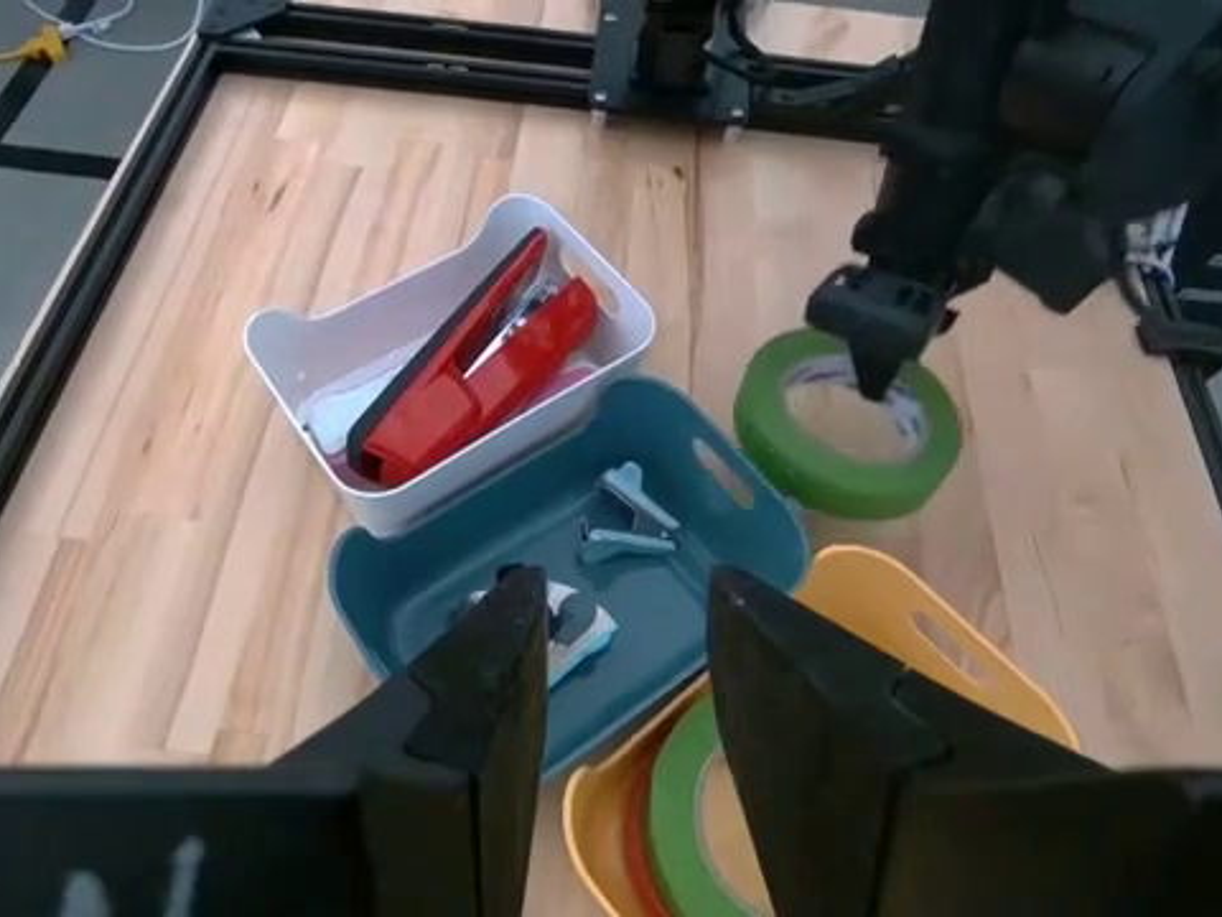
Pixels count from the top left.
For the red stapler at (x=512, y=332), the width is 5.8 cm.
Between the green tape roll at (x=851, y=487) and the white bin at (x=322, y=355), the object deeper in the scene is the white bin.
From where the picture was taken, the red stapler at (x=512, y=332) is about 46.3 cm away.
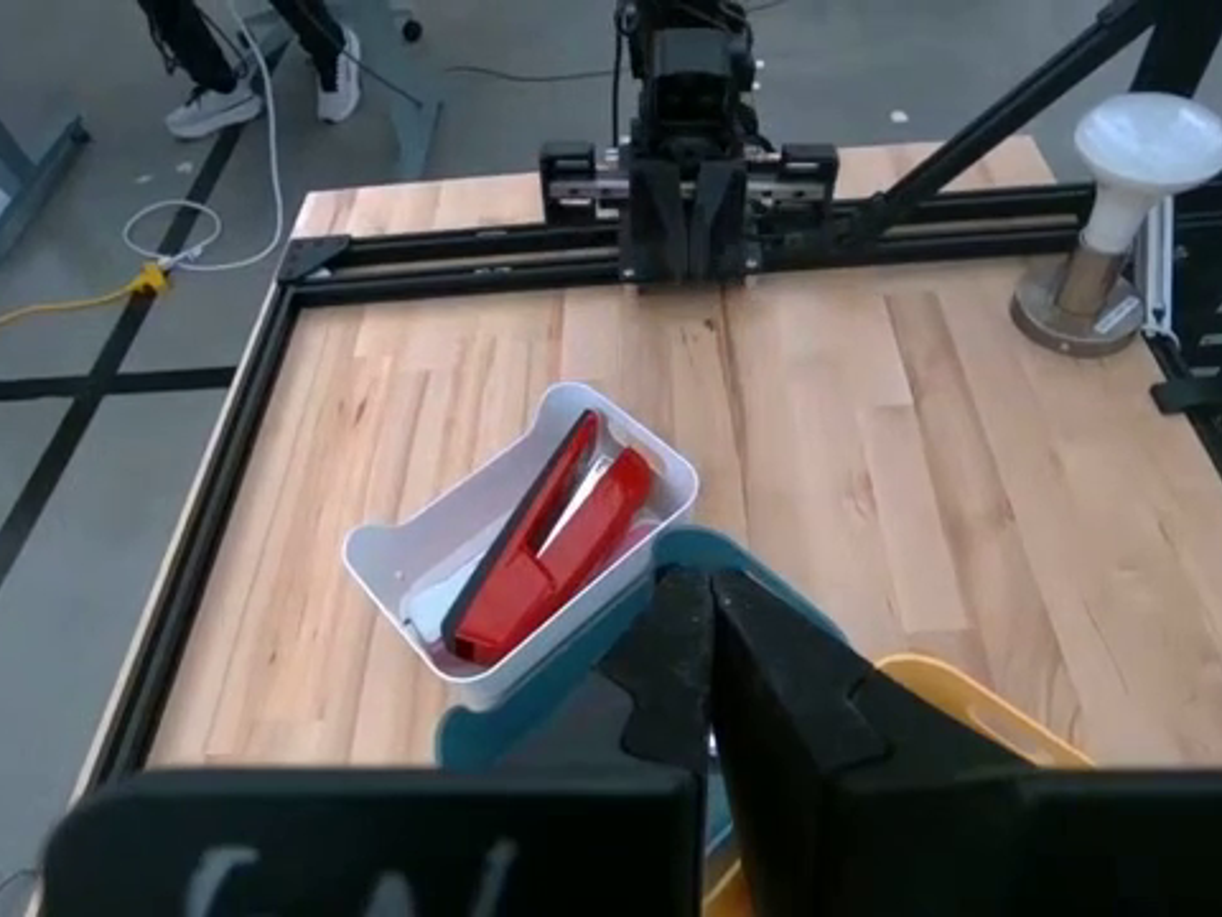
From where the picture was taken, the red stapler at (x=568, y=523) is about 51.4 cm away.
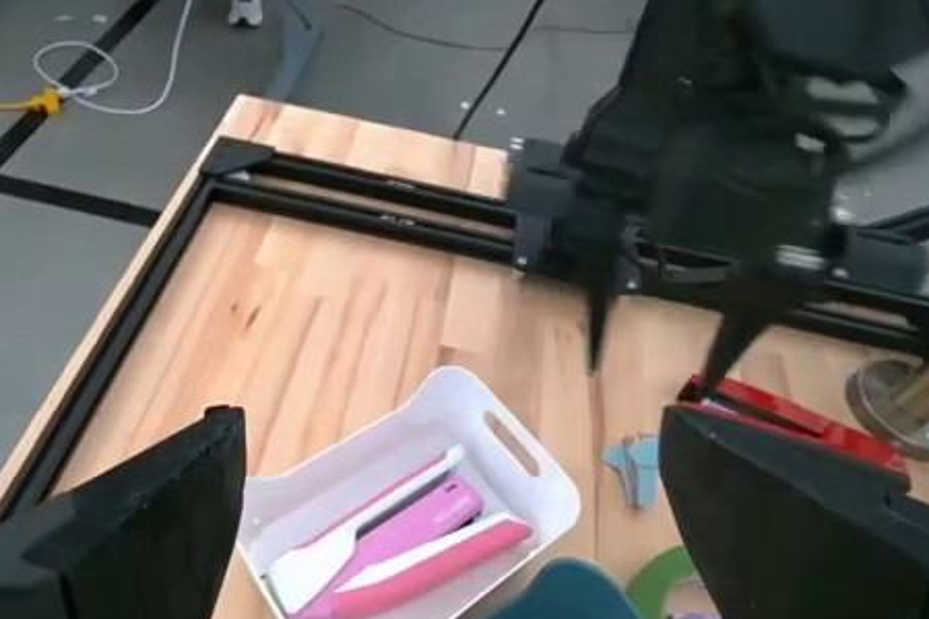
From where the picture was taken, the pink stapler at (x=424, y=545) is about 44.1 cm away.
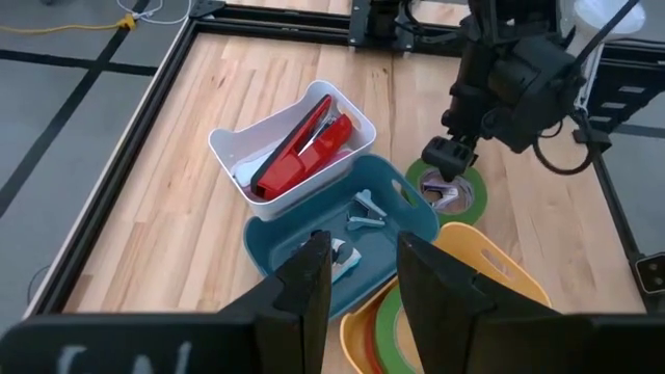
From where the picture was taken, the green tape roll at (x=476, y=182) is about 48.9 cm away.
